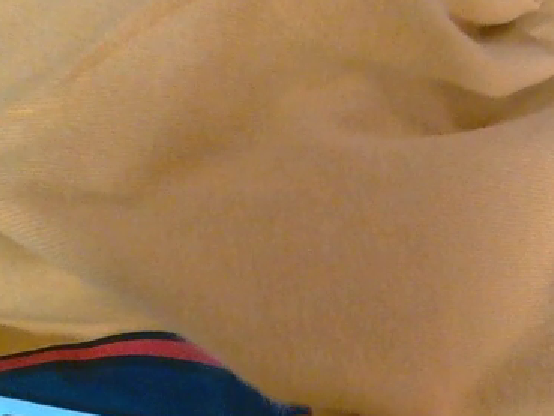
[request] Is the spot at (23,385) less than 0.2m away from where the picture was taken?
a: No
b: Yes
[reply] b
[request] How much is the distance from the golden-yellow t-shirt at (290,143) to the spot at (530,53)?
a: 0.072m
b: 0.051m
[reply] b
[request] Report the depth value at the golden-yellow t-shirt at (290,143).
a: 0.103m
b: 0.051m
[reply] a
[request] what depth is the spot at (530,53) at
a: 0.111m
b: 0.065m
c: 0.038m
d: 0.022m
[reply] a
